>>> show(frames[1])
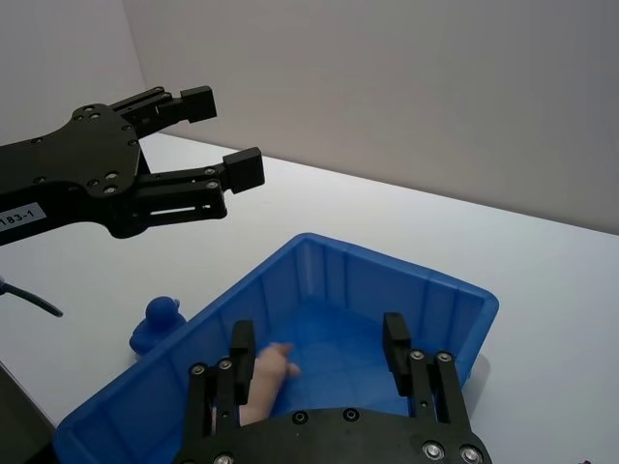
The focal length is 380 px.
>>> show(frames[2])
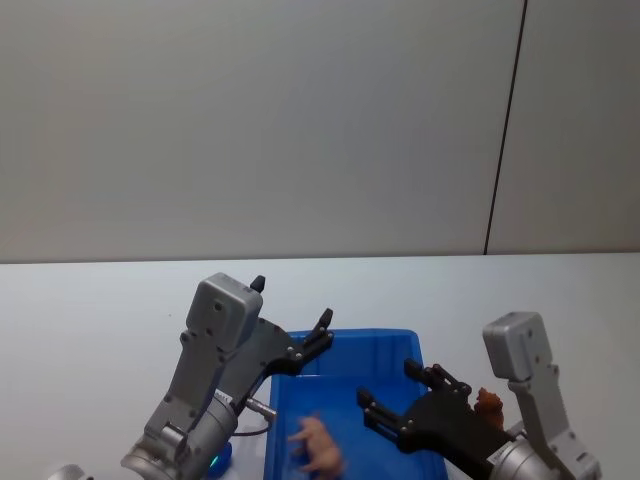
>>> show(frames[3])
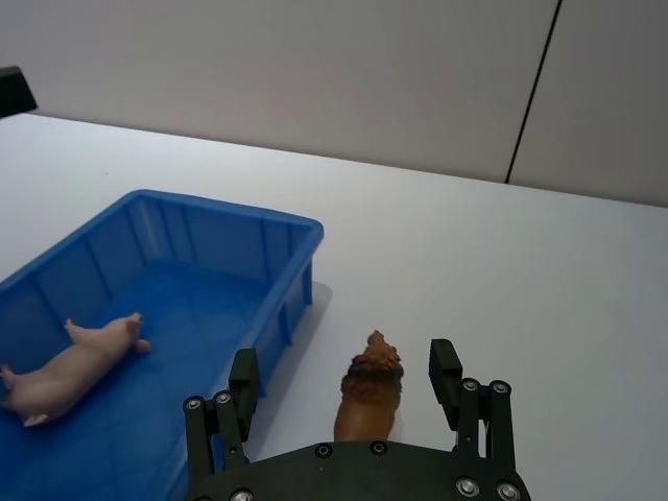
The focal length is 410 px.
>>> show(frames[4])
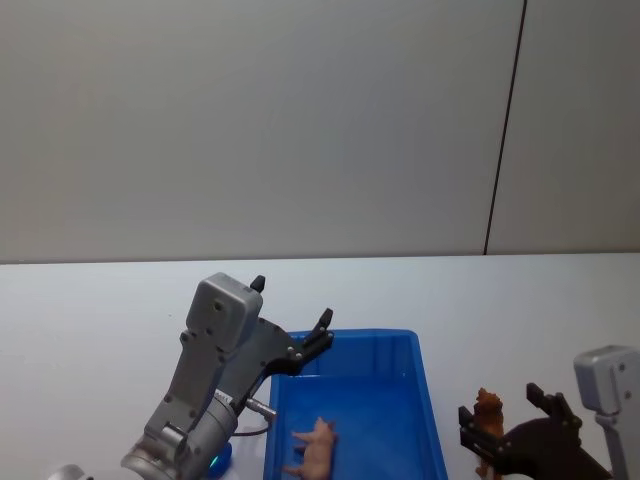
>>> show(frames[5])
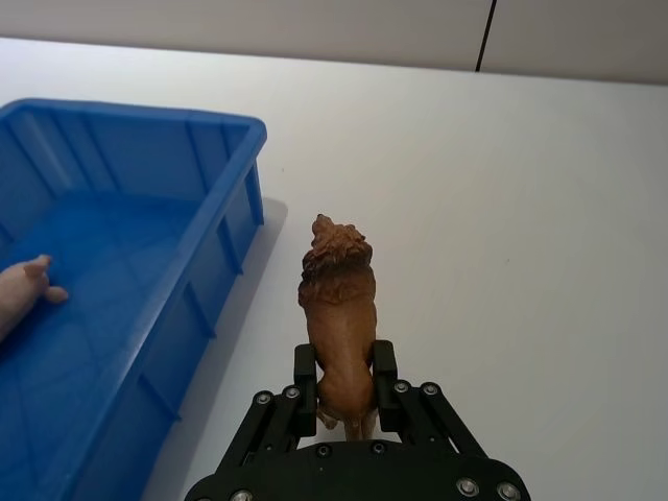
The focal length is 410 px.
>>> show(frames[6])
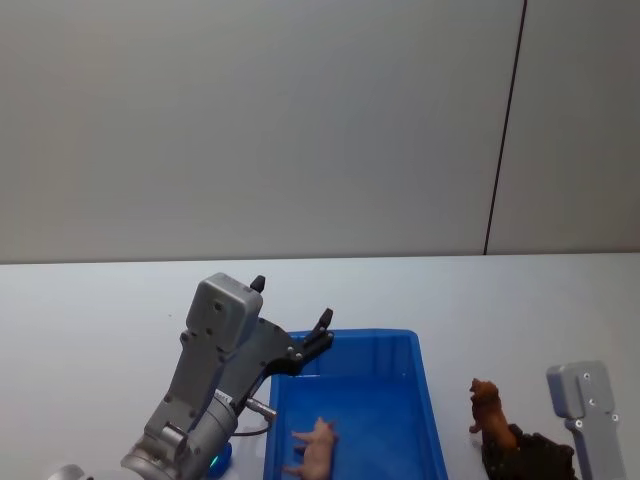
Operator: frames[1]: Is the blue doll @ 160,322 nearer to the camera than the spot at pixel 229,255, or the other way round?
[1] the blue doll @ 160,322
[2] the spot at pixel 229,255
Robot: [1]
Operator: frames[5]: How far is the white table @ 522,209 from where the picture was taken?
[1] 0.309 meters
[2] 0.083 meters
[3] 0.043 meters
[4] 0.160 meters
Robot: [1]
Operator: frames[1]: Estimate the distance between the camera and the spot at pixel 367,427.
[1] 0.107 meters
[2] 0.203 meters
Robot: [1]
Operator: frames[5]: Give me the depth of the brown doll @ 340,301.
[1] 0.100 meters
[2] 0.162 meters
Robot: [2]
